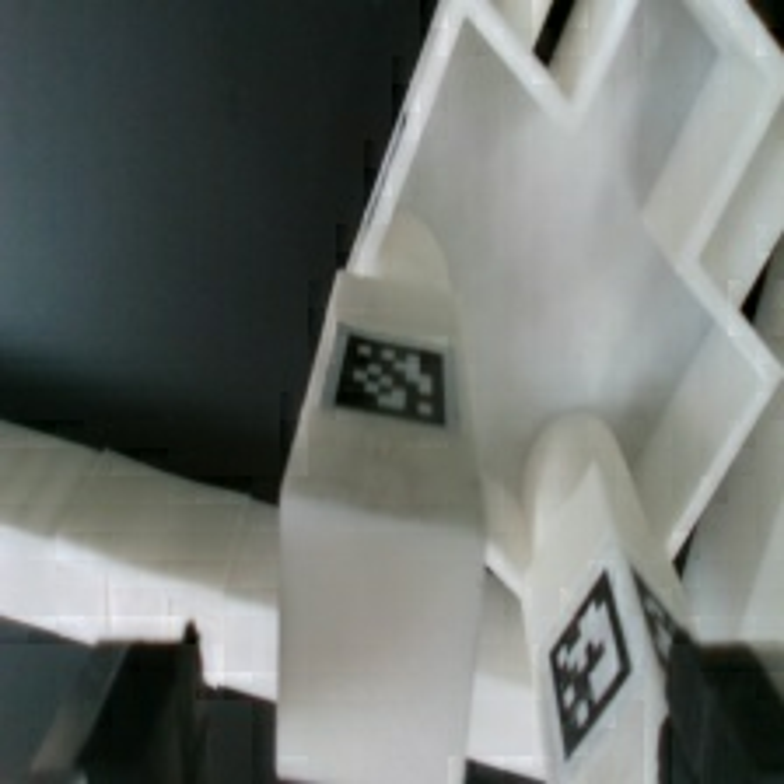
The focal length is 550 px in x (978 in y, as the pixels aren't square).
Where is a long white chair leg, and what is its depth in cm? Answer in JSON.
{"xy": [379, 526], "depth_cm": 7.5}
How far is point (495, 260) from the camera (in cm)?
16.5
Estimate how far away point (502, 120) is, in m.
0.156
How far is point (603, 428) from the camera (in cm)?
16.6
